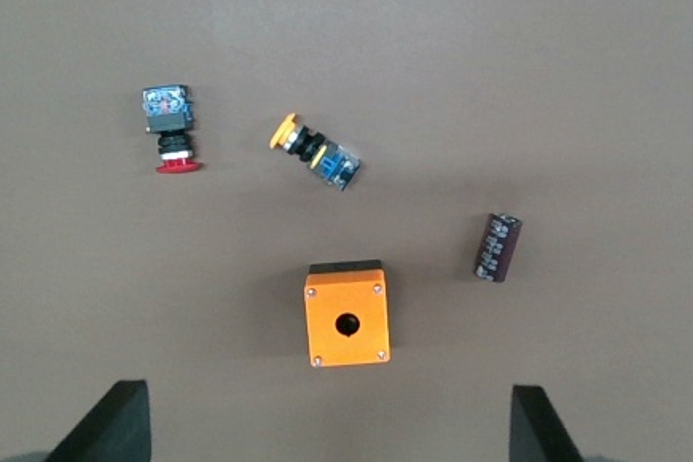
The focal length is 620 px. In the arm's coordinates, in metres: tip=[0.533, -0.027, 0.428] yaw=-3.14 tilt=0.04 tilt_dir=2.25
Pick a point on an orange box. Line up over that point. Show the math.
Orange box: at (346, 317)
Where the gripper would land: (350, 178)
Offset right in the picture ≈ -0.006 m
Offset up in the picture ≈ -0.126 m
Picture right, in the arm's axes = (cos(yaw), sin(yaw)) = (cos(-3.14), sin(-3.14)) = (-1.000, -0.002)
Picture up, in the arm's axes = (-sin(yaw), cos(yaw)) = (0.002, -1.000)
Move = offset right × picture right + offset up × picture up = -0.006 × (-1.000, -0.002) + (-0.126) × (0.002, -1.000) = (0.006, 0.126) m
Target = tip + move = (0.533, -0.027) + (0.006, 0.126) = (0.539, 0.099) m
Length of the move = √(0.006² + 0.126²) = 0.126 m
Lined up already (within 0.02 m)? 0.126 ≥ 0.02, so no
